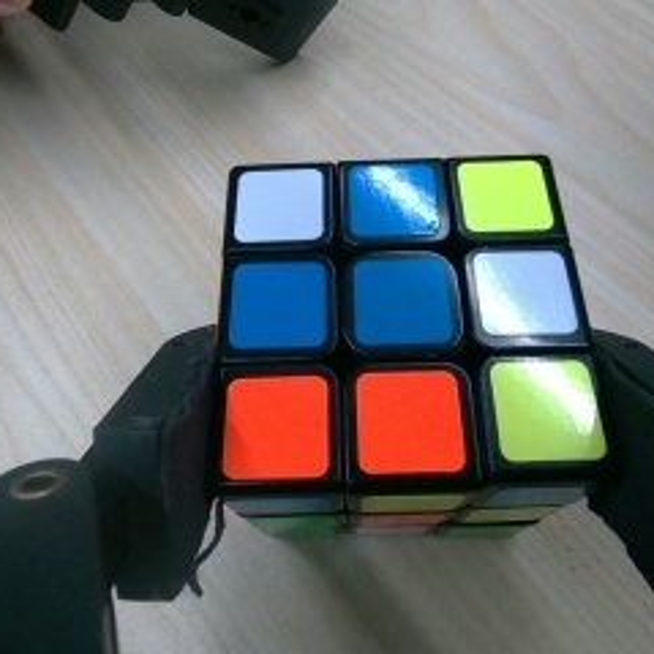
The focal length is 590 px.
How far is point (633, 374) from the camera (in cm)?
7.9
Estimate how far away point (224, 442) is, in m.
0.08
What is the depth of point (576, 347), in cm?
8.4
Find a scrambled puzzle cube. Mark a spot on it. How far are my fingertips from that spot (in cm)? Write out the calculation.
Where the fingertips would meet: pixel (391, 361), depth ≈ 11.2 cm
Scrambled puzzle cube: pixel (412, 426), depth ≈ 7.9 cm
Ahead = object depth - fingertip depth = 7.9 - 11.2 = -3.3 cm
Right of the fingertips ≈ 0.0 cm
Down from the fingertips ≈ 0.7 cm
Straight-line distance = sqrt(ahead^2 + right^2 + down^2) = sqrt((-3.3)^2 + 0.0^2 + 0.7^2) = 3.4 cm
